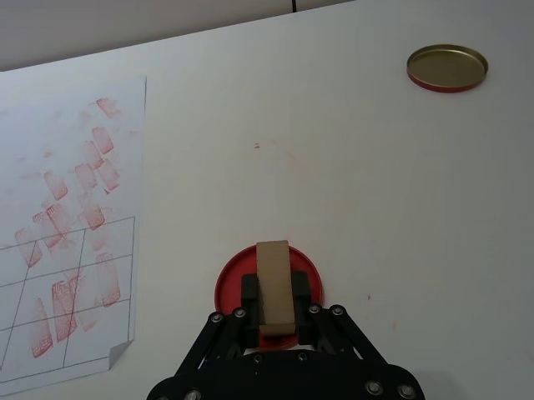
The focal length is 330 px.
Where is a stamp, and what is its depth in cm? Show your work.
Location: (274, 279)
Edges: (272, 241), (278, 335)
Size in the image = √((278 - 272)² + (335 - 241)²) = 94 px
Real size ≈ 4.8 cm
Distance = focal length × real size / size in the image = 330 × 4.8 / 94 = 16.9 cm
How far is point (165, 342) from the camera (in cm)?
20.9
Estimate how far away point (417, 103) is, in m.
0.278
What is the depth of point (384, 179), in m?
0.249
